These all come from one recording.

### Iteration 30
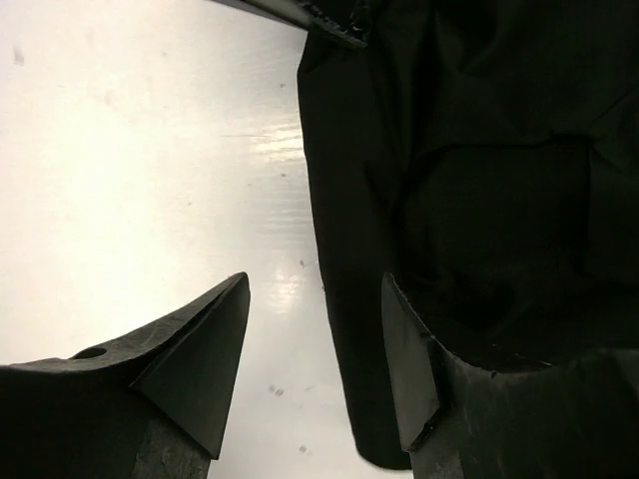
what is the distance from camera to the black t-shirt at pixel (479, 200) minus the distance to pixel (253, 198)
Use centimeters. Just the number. -3.6
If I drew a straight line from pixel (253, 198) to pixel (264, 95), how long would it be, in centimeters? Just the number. 5.7
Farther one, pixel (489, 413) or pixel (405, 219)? pixel (405, 219)
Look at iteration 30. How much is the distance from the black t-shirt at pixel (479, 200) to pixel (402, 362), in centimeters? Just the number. 11.0
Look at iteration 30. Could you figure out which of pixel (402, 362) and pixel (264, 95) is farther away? pixel (264, 95)

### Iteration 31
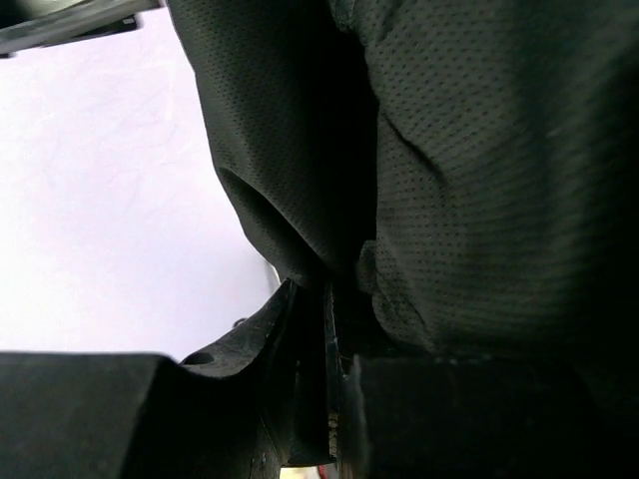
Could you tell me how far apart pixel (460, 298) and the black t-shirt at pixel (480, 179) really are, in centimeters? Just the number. 2.1
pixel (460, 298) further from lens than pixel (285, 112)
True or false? false
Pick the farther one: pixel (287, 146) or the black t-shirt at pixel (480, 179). pixel (287, 146)
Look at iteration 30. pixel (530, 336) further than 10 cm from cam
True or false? true

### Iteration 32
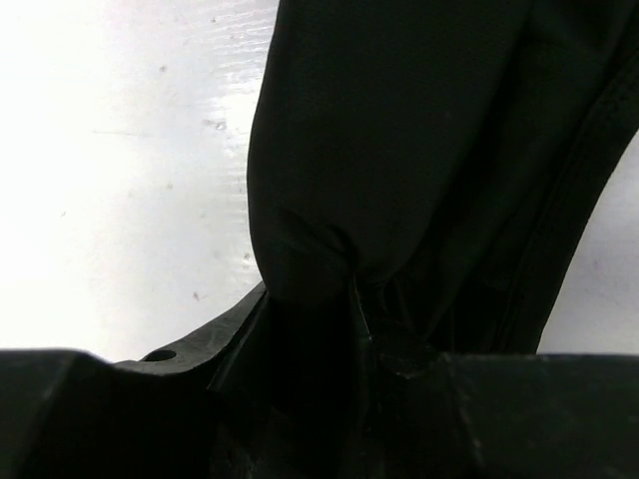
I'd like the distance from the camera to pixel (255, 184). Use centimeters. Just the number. 12.2
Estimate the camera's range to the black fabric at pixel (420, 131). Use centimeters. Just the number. 11.6

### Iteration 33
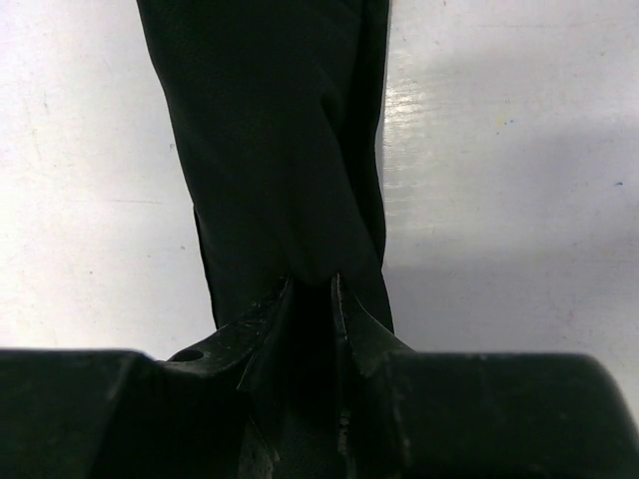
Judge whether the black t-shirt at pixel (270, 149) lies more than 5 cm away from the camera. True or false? true
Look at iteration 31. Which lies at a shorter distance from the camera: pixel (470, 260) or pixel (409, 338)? pixel (470, 260)
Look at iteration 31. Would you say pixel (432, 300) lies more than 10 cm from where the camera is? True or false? false
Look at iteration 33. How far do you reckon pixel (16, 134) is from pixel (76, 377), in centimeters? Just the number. 23.0
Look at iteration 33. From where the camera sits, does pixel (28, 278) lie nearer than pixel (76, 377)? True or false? false
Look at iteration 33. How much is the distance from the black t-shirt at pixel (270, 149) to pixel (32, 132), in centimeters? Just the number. 15.5
